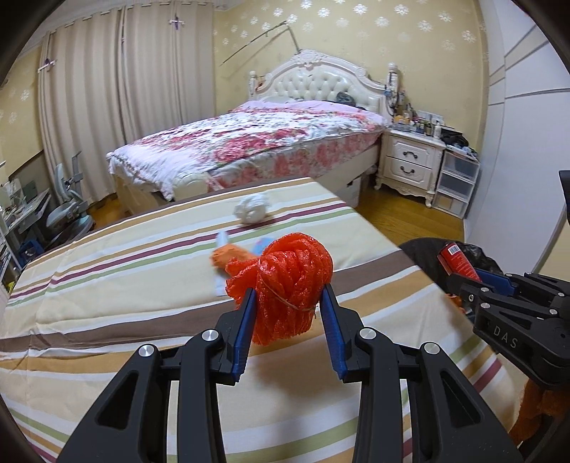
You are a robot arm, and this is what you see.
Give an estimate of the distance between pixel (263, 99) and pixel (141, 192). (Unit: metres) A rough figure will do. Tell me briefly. Estimated: 2.02 metres.
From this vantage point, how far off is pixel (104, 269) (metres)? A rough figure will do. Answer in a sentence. It's 0.23 metres away.
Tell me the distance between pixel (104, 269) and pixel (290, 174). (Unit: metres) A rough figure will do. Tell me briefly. Looks like 0.72 metres.
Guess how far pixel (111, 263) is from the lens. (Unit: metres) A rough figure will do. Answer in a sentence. Pixel (111, 263) sits about 0.24 metres away.
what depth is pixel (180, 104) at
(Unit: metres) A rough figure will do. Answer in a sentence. Its depth is about 2.21 metres.
